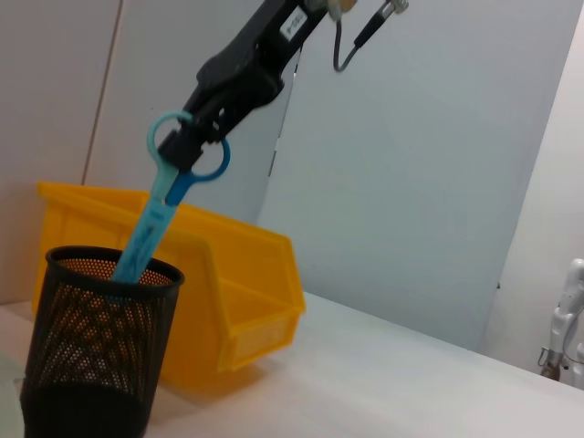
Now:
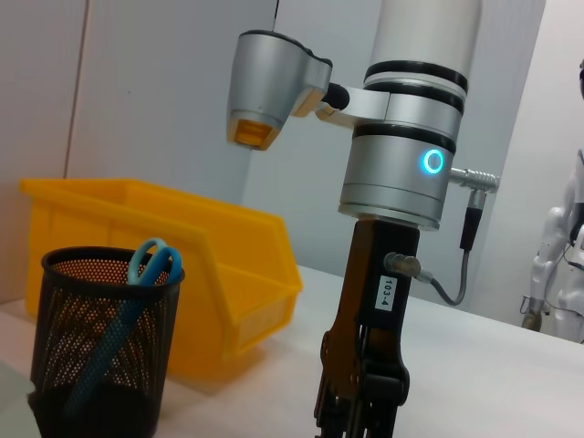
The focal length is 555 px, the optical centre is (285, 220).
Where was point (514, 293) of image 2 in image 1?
[532, 344]
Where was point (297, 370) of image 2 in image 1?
[294, 392]
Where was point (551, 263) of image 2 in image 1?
[572, 315]
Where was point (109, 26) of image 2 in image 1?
[138, 43]
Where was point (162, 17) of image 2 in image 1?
[190, 40]
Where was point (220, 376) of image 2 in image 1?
[215, 390]
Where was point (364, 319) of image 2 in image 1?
moved
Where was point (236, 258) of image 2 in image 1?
[242, 275]
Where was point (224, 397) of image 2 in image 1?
[217, 410]
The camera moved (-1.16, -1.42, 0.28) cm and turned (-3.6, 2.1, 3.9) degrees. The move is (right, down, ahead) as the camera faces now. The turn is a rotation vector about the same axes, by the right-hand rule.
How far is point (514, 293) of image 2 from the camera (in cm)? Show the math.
Same point in image 1: (532, 344)
Lens distortion: small
Without the rotation = (532, 344) rotated by (3.6, -2.1, -3.9) degrees = (512, 290)
Shift in y = 290 − 293 = -3 px, too small to triangulate
Depth by eye ≈ 241.5 cm
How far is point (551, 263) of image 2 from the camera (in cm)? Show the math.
Same point in image 1: (572, 315)
Lens distortion: small
Without the rotation = (572, 315) rotated by (3.6, -2.1, -3.9) degrees = (549, 260)
Shift in y = 260 − 263 = -3 px, too small to triangulate
Depth by eye ≈ 218.3 cm
